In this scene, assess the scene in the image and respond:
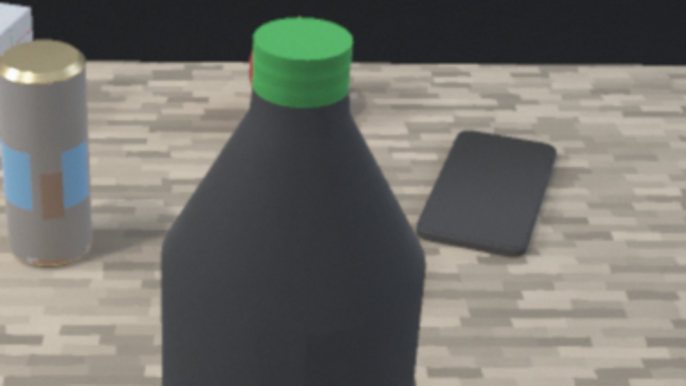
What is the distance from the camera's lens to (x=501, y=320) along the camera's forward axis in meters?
0.842

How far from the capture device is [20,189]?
2.719 ft

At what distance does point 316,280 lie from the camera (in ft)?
1.410

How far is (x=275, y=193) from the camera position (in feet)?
1.404

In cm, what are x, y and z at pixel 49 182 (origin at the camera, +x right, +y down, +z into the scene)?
(-17.4, -0.6, 82.4)

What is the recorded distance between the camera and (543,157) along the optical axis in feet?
3.280

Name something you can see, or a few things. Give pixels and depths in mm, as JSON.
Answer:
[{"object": "phone", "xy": [487, 194], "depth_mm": 951}, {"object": "bottle", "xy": [288, 358], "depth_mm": 434}, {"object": "can", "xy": [45, 151], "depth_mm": 813}]

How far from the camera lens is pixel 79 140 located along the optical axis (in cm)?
82.5

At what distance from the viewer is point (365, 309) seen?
1.430 ft

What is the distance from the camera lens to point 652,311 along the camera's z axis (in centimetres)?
86.0

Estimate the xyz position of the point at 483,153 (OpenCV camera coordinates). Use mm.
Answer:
(98, -28, 999)
